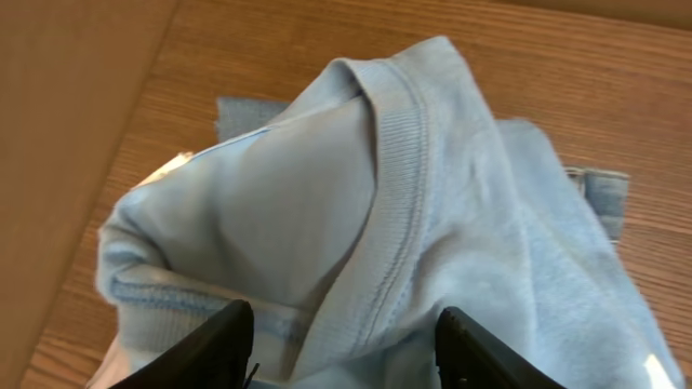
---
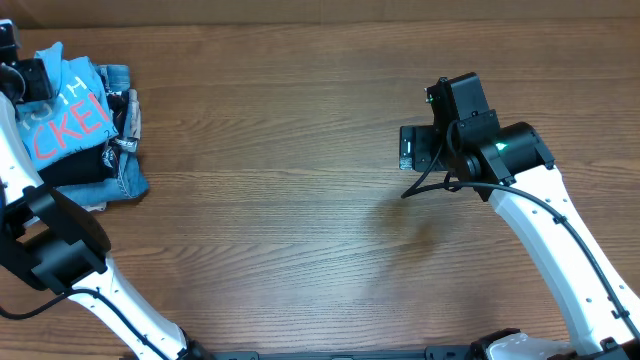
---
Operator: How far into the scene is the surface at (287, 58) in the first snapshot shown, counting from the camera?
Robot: 31.4 centimetres.
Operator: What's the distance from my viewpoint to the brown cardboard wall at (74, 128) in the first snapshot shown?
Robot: 27.1 centimetres.
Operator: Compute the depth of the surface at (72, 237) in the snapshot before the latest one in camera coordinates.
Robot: 29.3 centimetres.
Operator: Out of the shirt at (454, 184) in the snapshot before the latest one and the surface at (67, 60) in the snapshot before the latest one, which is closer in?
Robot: The shirt at (454, 184) in the snapshot before the latest one.
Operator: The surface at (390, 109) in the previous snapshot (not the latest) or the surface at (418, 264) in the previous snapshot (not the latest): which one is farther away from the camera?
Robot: The surface at (390, 109) in the previous snapshot (not the latest).
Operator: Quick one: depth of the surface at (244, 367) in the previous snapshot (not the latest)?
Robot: 8.9 centimetres.
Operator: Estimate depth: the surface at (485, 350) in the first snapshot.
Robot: 6.7 centimetres.
